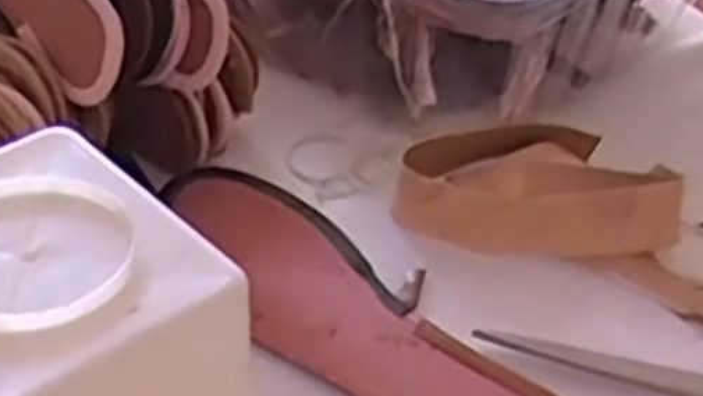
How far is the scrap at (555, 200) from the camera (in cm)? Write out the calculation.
Opposite edges: (396, 182), (682, 200)
True size ~ 13.7 cm
Apparent size = sqrt((682 - 396)**2 + (200 - 182)**2) = 287 px
Focal length ~ 1100 px
Distance from the camera = focal length * true size / apparent size = 1100 * 13.7 / 287 = 52.5 cm
